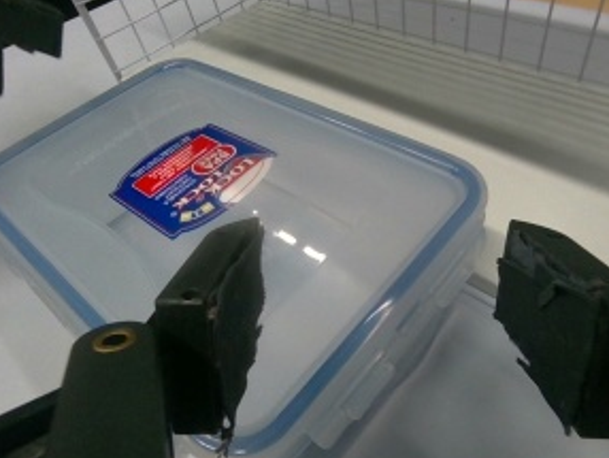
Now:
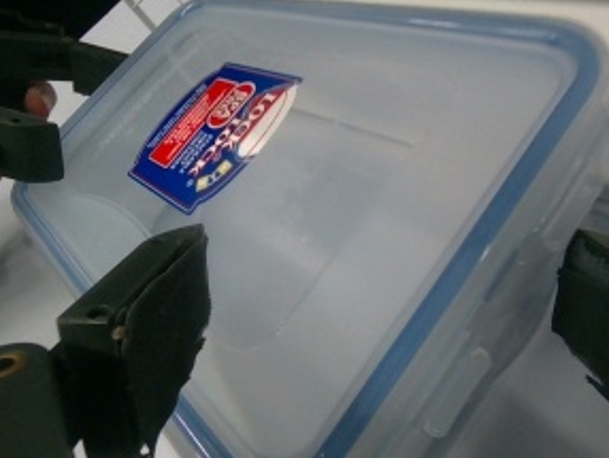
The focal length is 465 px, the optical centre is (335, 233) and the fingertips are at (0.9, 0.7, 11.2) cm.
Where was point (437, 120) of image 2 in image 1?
[372, 208]
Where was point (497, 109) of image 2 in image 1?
[414, 209]
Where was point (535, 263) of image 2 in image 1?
[429, 312]
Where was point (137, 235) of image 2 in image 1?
[120, 248]
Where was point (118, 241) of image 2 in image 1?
[98, 251]
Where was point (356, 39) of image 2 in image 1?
[320, 135]
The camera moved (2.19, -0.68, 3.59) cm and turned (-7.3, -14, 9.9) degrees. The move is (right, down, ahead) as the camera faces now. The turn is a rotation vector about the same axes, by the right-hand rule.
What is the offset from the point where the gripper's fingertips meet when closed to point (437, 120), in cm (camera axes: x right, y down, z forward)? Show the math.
Same point in image 1: (372, 208)
Lens distortion: small
With the camera's turn undone = (372, 208) rotated by (7.3, 14, -9.9) degrees = (482, 128)
Shift in x = 482 - 437 = 45 px
Pixels from centre = 482 - 335 = 147 px
Depth = (focal length * move right - pixels from centre * move ahead) / shift = (465 * 2.19 - 147 * 3.59) / 45 = (1018.35 - 527.73) / 45 = 490.62 / 45 = 10.9 cm
Right of the camera = (x - centre x) * depth / focal length = (437 - 335) * 10.9 / 465 = 2.4 cm
Down from the camera = (y - centre y) * depth / focal length = (120 - 233) * 10.9 / 465 = -2.6 cm
From the fingertips = (right, down, depth) - fingertips = (2.4, -2.6, 10.9) - (0.9, 0.7, 11.2) = (1.5, -3.3, -0.3) cm
Is that point where the fingertips would close? no
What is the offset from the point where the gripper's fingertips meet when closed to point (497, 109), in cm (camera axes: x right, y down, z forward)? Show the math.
Same point in image 1: (414, 209)
Lens distortion: small
With the camera's turn undone = (414, 209) rotated by (7.3, 14, -9.9) degrees = (529, 120)
Shift in x = 529 - 497 = 32 px
Pixels from centre = 529 - 335 = 194 px
Depth = (focal length * move right - pixels from centre * move ahead) / shift = (465 * 2.19 - 194 * 3.59) / 32 = (1018.35 - 696.46) / 32 = 321.89 / 32 = 10.1 cm
Right of the camera = (x - centre x) * depth / focal length = (497 - 335) * 10.1 / 465 = 3.5 cm
Down from the camera = (y - centre y) * depth / focal length = (109 - 233) * 10.1 / 465 = -2.7 cm
From the fingertips = (right, down, depth) - fingertips = (3.5, -2.7, 10.1) - (0.9, 0.7, 11.2) = (2.6, -3.4, -1.1) cm
Is that point where the fingertips would close? no
